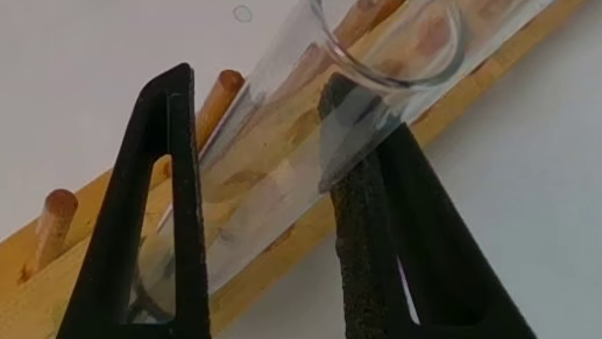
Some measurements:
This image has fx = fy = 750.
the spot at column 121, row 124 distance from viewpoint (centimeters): 27.6
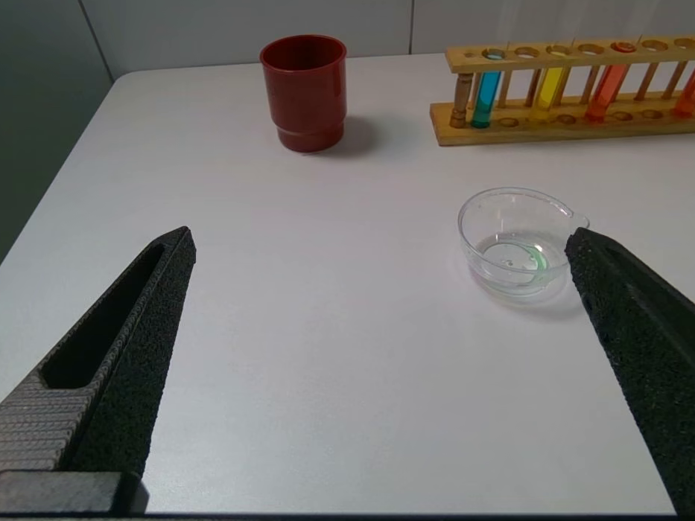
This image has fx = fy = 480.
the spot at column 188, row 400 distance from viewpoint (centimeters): 31.1
